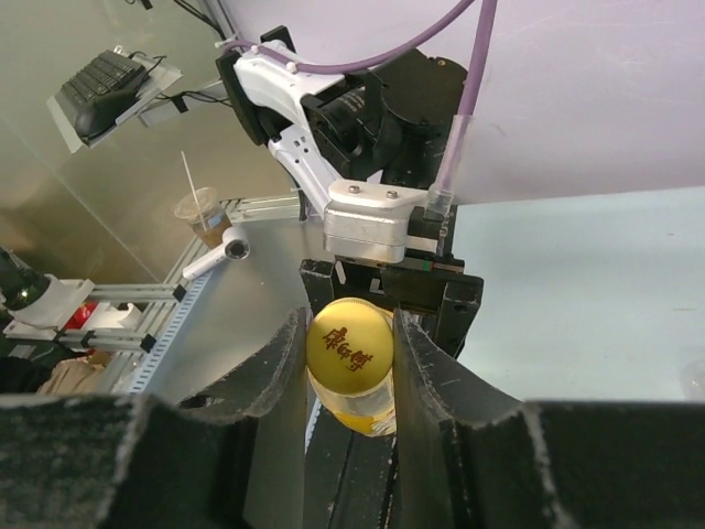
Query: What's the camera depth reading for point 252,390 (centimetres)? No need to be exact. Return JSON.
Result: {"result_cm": 8}
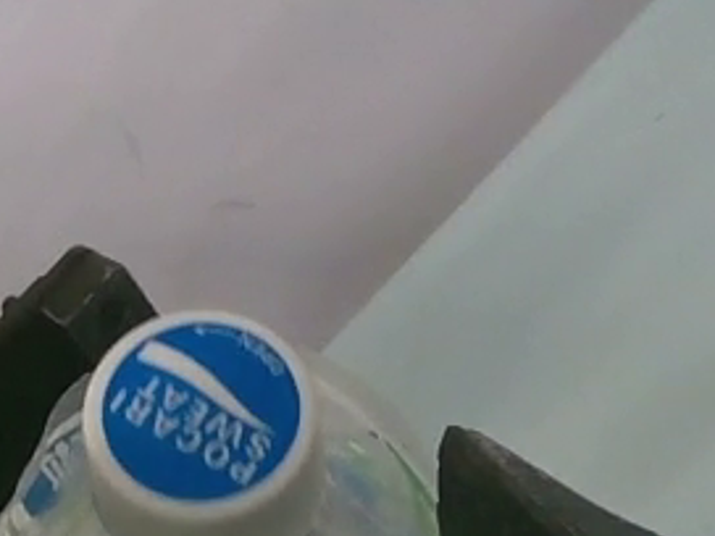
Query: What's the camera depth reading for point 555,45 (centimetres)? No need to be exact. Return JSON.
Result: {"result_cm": 83}
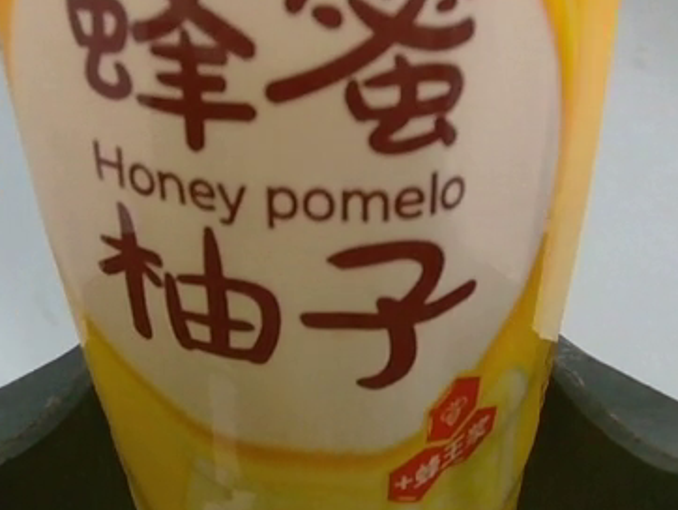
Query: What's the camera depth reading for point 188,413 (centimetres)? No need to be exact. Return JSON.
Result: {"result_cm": 8}
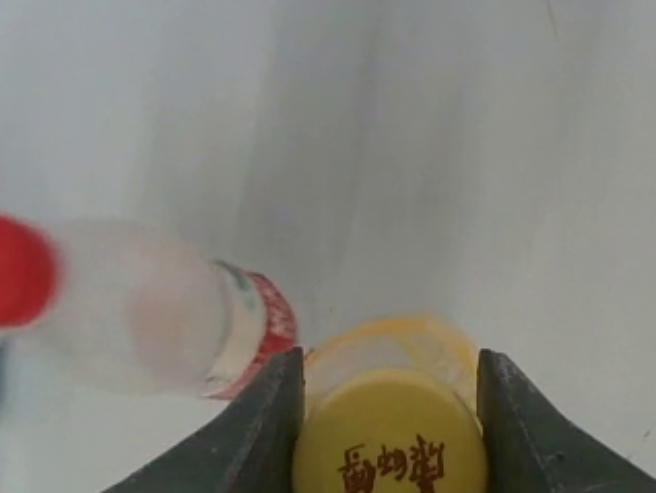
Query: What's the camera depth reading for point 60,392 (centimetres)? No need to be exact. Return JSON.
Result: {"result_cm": 47}
